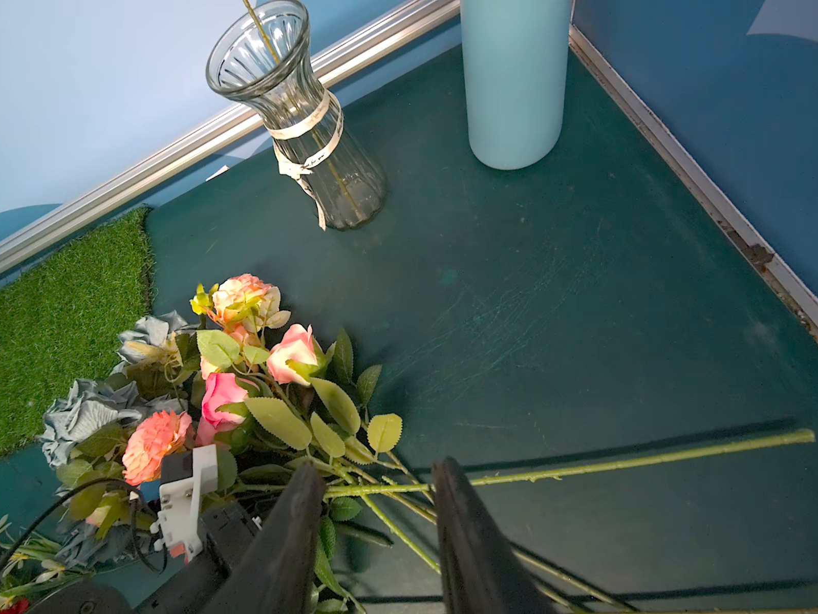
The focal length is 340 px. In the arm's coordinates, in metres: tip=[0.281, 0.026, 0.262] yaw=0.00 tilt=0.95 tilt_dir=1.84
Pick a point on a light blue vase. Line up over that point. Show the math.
Light blue vase: pixel (515, 33)
Where the gripper would land: (472, 473)
Offset right in the picture ≈ 0.081 m
Offset up in the picture ≈ 0.292 m
Picture right, in the arm's axes = (cos(yaw), sin(yaw)) = (cos(0.00), sin(0.00)) = (1.000, 0.000)
Picture up, in the arm's axes = (-sin(yaw), cos(yaw)) = (0.000, 1.000)
Move = offset right × picture right + offset up × picture up = 0.081 × (1.000, 0.000) + 0.292 × (0.000, 1.000) = (0.081, 0.292) m
Target = tip + move = (0.281, 0.026) + (0.081, 0.292) = (0.362, 0.318) m
Length of the move = √(0.081² + 0.292²) = 0.303 m
Already lined up (within 0.02 m)? 0.303 ≥ 0.02, so no
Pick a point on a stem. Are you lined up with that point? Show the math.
Stem: pixel (706, 451)
Where the gripper would land: (472, 473)
Offset right in the picture ≈ 0.176 m
Offset up in the picture ≈ 0.016 m
Picture right, in the arm's axes = (cos(yaw), sin(yaw)) = (cos(0.00), sin(0.00)) = (1.000, 0.000)
Picture up, in the arm's axes = (-sin(yaw), cos(yaw)) = (0.000, 1.000)
Move = offset right × picture right + offset up × picture up = 0.176 × (1.000, 0.000) + 0.016 × (0.000, 1.000) = (0.176, 0.016) m
Target = tip + move = (0.281, 0.026) + (0.176, 0.016) = (0.457, 0.042) m
Length of the move = √(0.176² + 0.016²) = 0.177 m
Lined up (within 0.02 m)? 0.177 ≥ 0.02, so no
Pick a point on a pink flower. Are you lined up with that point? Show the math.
Pink flower: pixel (156, 438)
Where the gripper would land: (472, 473)
Offset right in the picture ≈ -0.268 m
Offset up in the picture ≈ 0.025 m
Picture right, in the arm's axes = (cos(yaw), sin(yaw)) = (cos(0.00), sin(0.00)) = (1.000, 0.000)
Picture up, in the arm's axes = (-sin(yaw), cos(yaw)) = (0.000, 1.000)
Move = offset right × picture right + offset up × picture up = -0.268 × (1.000, 0.000) + 0.025 × (0.000, 1.000) = (-0.268, 0.025) m
Target = tip + move = (0.281, 0.026) + (-0.268, 0.025) = (0.013, 0.051) m
Length of the move = √((-0.268)² + 0.025²) = 0.269 m
Lined up (within 0.02 m)? 0.269 ≥ 0.02, so no
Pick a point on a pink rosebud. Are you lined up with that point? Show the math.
Pink rosebud: pixel (296, 348)
Where the gripper would land: (472, 473)
Offset right in the picture ≈ -0.166 m
Offset up in the picture ≈ 0.111 m
Picture right, in the arm's axes = (cos(yaw), sin(yaw)) = (cos(0.00), sin(0.00)) = (1.000, 0.000)
Picture up, in the arm's axes = (-sin(yaw), cos(yaw)) = (0.000, 1.000)
Move = offset right × picture right + offset up × picture up = -0.166 × (1.000, 0.000) + 0.111 × (0.000, 1.000) = (-0.166, 0.111) m
Target = tip + move = (0.281, 0.026) + (-0.166, 0.111) = (0.115, 0.137) m
Length of the move = √((-0.166)² + 0.111²) = 0.200 m
Lined up (within 0.02 m)? 0.200 ≥ 0.02, so no
